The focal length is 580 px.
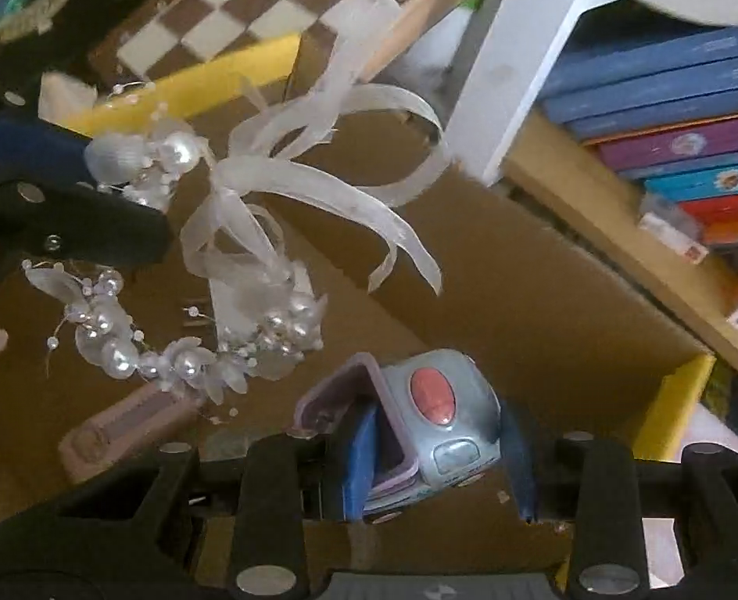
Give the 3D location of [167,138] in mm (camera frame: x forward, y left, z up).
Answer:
(149, 56, 43)

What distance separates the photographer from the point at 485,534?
26.8 cm

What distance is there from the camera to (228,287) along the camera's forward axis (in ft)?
0.575

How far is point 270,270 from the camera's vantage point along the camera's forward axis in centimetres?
17.5

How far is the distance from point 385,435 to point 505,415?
0.032 m

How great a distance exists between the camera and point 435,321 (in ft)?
0.995

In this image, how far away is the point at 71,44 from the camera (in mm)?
340

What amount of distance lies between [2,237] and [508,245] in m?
0.195

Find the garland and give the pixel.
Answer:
(198,353)

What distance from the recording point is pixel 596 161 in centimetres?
40.2

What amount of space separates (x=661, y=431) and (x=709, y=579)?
15.5cm

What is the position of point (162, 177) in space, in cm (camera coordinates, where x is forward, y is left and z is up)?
(15.1, 5.7, 3.3)

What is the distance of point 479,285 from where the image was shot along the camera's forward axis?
267mm

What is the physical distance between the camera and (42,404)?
0.791ft

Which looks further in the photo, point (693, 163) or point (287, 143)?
point (693, 163)

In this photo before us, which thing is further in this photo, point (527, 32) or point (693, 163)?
point (693, 163)

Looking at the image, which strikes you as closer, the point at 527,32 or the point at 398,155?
the point at 398,155

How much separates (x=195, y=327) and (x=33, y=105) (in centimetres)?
19.6
